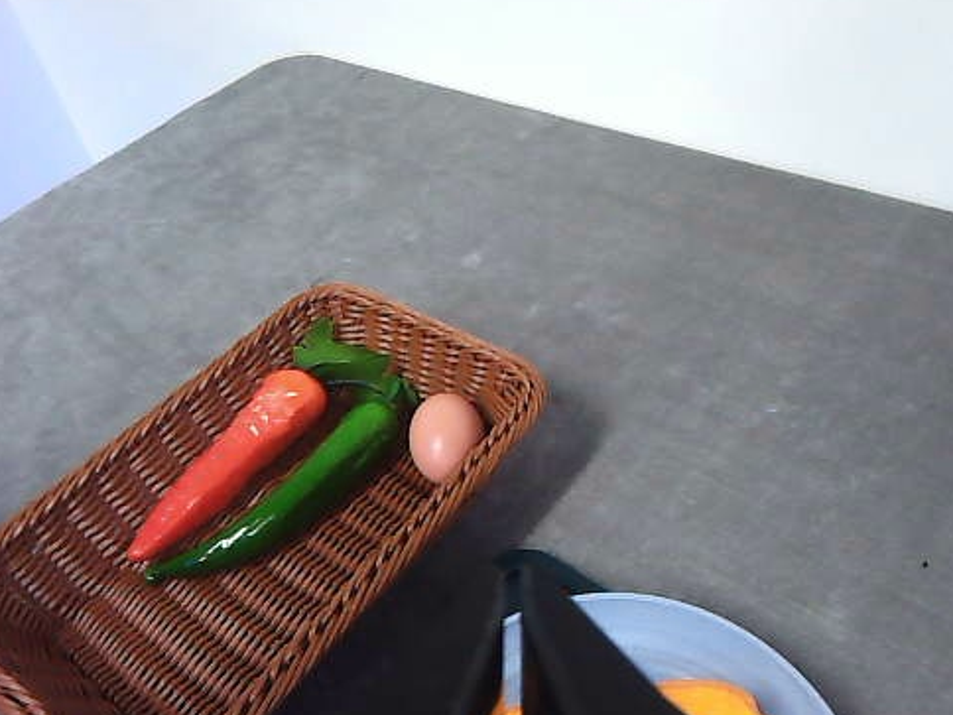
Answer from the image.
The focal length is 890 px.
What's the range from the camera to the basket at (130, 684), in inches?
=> about 17.5 inches
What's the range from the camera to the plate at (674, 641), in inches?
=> about 16.3 inches
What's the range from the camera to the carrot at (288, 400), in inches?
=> about 20.3 inches
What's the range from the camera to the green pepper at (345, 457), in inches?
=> about 19.4 inches
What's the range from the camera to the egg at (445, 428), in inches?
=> about 19.0 inches
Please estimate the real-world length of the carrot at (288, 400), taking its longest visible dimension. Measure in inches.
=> about 5.2 inches
